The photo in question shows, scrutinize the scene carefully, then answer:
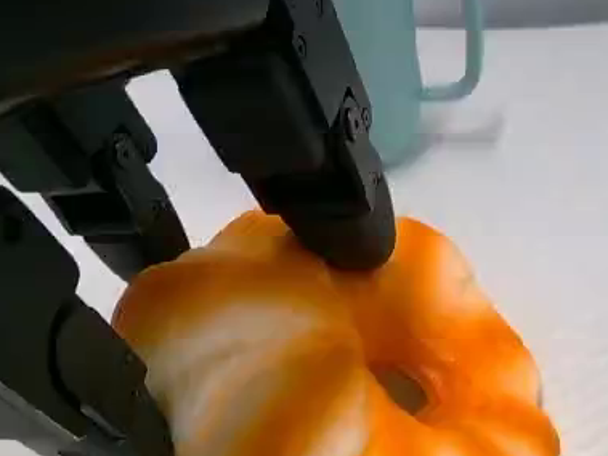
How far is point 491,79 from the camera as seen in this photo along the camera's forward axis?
34.6 centimetres

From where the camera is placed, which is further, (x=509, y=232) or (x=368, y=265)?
(x=509, y=232)

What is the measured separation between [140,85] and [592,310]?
1.171 ft

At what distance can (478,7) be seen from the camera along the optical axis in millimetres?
250

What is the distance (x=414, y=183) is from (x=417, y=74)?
4.9 centimetres

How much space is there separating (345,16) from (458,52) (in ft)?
0.55

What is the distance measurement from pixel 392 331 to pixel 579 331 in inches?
3.23

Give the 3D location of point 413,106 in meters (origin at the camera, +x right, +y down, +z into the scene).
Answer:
(0.048, -0.054, 0.281)

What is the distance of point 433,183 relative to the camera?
27.5 cm

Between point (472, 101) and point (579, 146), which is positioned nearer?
point (579, 146)

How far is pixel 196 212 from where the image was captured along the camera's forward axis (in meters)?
0.29

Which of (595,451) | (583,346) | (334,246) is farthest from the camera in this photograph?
(583,346)

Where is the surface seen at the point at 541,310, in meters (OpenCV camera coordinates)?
(0.075, 0.026, 0.205)

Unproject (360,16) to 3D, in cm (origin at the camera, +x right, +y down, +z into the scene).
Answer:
(2.2, -8.2, 24.0)

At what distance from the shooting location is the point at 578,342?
19.3 cm

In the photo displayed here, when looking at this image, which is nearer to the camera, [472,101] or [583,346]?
[583,346]

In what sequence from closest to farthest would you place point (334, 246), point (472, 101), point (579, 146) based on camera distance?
point (334, 246) → point (579, 146) → point (472, 101)

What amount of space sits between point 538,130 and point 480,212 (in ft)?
0.23

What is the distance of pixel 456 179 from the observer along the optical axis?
0.903ft

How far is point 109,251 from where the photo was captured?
154 millimetres

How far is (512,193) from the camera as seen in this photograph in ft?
0.85

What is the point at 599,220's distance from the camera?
0.771 feet

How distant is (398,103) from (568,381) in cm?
13.6
